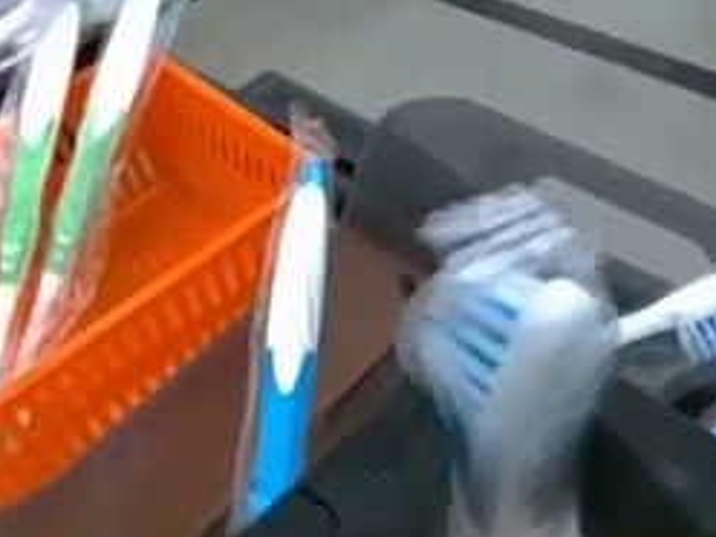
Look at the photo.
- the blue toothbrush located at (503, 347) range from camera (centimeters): 9.1
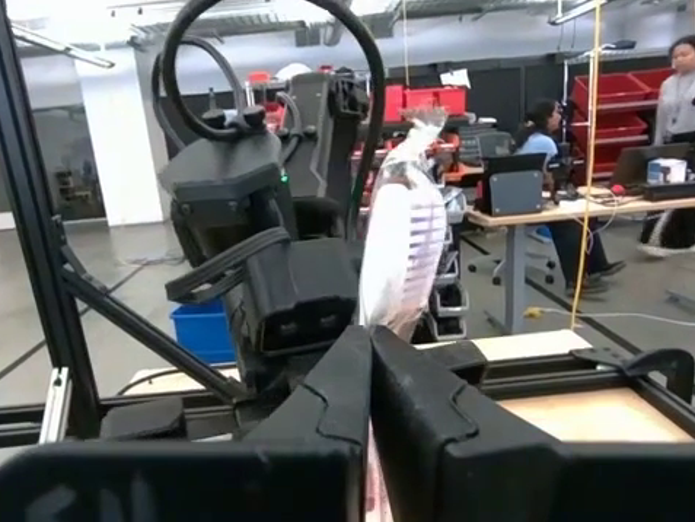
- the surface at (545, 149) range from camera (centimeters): 249.3
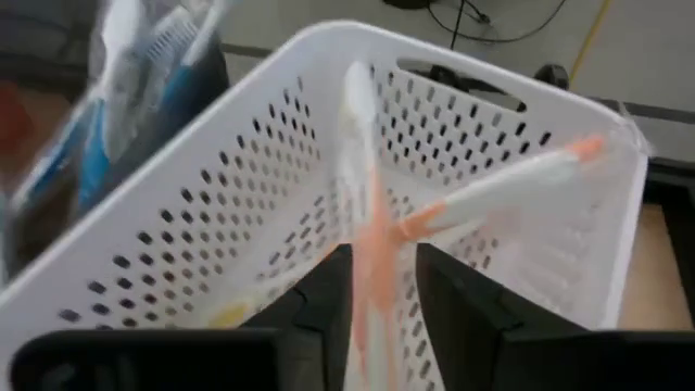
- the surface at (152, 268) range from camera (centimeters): 13.8
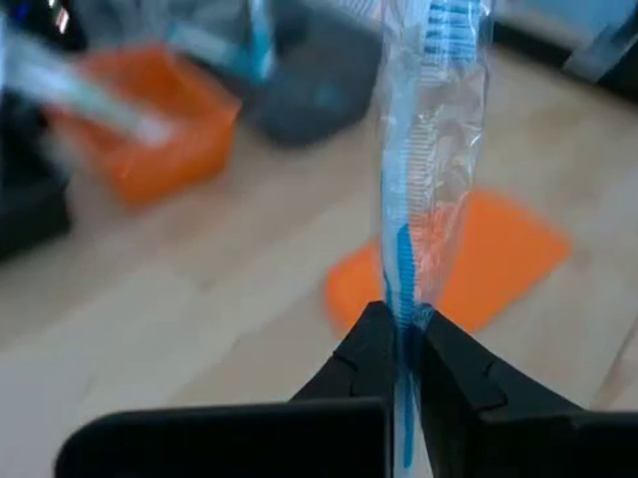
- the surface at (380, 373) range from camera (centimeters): 6.8
